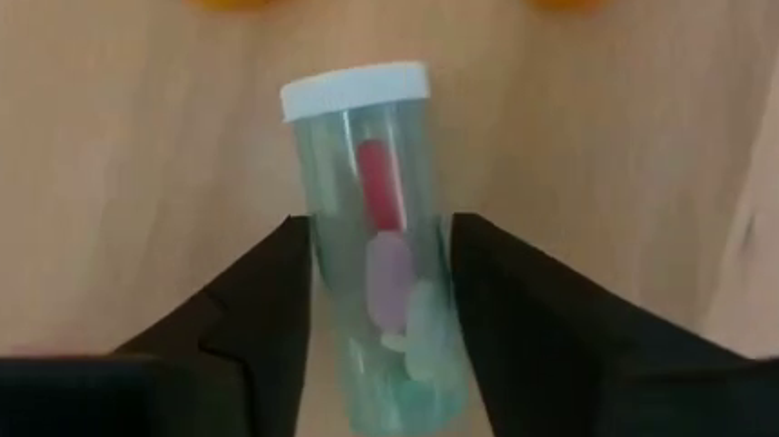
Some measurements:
Query: Which way is the pale green bottle @ (374, 243) from the fingertips, left or right, and how far?
Result: 0.002 m left
